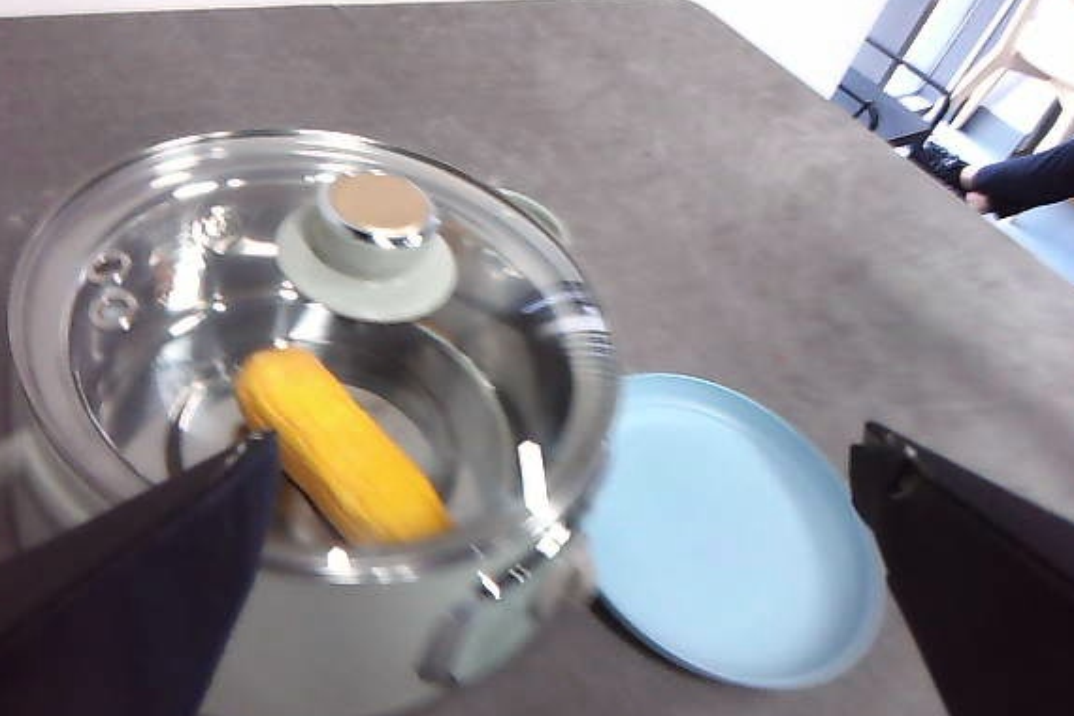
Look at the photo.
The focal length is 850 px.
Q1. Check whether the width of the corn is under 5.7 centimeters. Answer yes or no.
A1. Yes

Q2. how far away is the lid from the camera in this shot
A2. Around 41.6 centimeters

